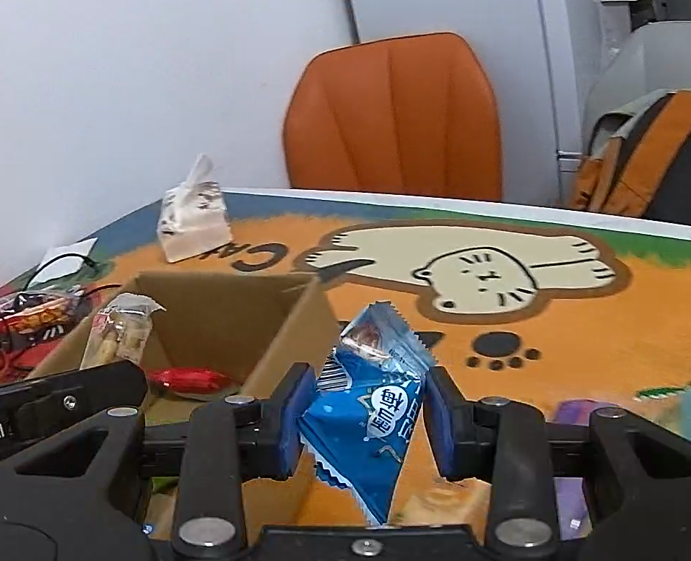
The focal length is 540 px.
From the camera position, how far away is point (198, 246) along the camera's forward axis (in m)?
0.652

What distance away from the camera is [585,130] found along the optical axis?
873 mm

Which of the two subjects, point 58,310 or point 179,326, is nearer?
point 179,326

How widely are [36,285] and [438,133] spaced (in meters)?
0.835

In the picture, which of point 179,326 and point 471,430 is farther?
point 179,326

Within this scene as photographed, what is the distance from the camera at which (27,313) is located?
55.8 centimetres

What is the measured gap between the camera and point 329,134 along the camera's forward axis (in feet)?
3.816

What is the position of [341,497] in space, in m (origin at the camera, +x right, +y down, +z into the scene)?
(-0.003, 0.128, 0.301)

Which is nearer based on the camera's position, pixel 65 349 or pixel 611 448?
pixel 611 448

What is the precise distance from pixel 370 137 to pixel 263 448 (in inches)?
44.45

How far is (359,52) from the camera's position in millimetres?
1161

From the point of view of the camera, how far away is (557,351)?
1.197 feet

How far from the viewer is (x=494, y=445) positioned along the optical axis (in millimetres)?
94

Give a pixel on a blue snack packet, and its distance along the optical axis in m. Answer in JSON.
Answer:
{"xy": [372, 413], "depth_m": 0.128}

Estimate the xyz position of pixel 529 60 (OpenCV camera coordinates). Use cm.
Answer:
(39.1, -46.6, 103.4)

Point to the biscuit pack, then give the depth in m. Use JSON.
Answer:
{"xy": [120, 335], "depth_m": 0.197}

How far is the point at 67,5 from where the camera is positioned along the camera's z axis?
2.434 feet

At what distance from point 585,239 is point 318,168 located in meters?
0.771
